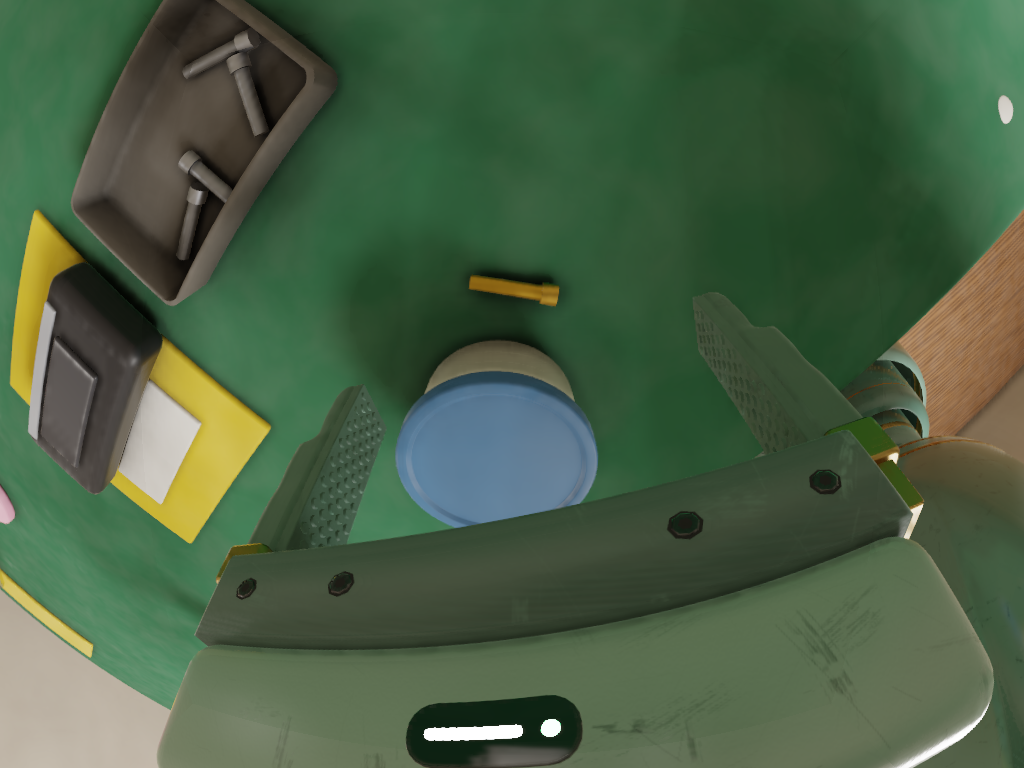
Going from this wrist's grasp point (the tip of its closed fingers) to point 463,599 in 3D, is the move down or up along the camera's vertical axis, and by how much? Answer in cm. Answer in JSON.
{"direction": "down", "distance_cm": 3.4}

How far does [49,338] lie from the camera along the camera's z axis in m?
0.174

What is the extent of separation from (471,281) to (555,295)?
3.7 centimetres

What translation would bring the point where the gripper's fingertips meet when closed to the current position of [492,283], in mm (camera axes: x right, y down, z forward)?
(-14, -38, 51)

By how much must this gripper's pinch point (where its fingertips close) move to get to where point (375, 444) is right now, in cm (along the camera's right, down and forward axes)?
(-5.1, 2.6, 0.0)

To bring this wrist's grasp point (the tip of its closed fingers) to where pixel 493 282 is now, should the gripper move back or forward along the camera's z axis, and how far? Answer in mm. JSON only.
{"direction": "forward", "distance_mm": 51}

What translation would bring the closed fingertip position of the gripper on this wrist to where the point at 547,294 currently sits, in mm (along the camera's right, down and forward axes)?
(10, -33, 50)

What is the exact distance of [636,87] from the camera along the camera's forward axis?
16.4 centimetres

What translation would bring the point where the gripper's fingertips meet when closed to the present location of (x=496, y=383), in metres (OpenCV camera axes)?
(-0.011, 0.006, 0.027)

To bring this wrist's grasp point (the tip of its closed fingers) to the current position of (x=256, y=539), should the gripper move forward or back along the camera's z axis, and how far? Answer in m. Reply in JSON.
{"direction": "back", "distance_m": 0.054}

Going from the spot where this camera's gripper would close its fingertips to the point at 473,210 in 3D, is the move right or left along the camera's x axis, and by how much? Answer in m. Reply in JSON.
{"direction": "left", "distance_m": 0.022}

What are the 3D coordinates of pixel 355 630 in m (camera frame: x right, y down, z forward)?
(-0.021, 0.034, 0.056)

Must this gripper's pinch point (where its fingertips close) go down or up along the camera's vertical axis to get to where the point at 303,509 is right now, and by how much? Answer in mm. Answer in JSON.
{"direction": "down", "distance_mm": 37}

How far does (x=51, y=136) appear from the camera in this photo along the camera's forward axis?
0.152 meters

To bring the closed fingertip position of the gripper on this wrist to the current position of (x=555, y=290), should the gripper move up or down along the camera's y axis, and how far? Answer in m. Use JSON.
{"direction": "up", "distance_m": 0.035}

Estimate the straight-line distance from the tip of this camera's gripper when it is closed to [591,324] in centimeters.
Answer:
7.9

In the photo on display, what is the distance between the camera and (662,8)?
0.144 meters

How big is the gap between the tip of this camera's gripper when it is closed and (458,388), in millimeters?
39
